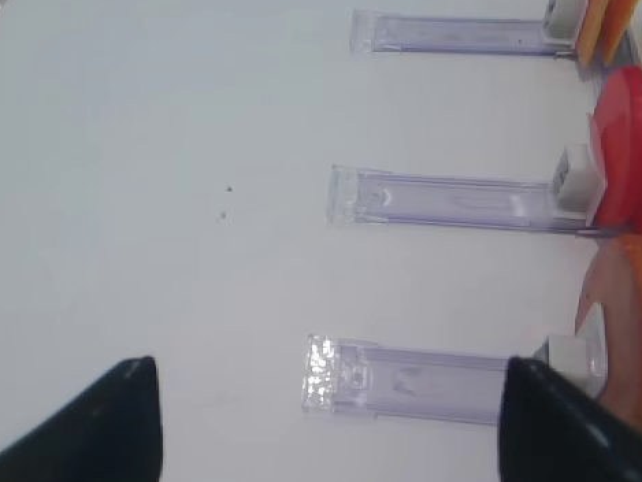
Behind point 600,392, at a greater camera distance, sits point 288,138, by 15.8 centimeters.
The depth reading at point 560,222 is 37.7 centimeters.
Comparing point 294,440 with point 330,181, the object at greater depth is point 330,181.
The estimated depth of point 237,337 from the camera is 34.9 centimeters.
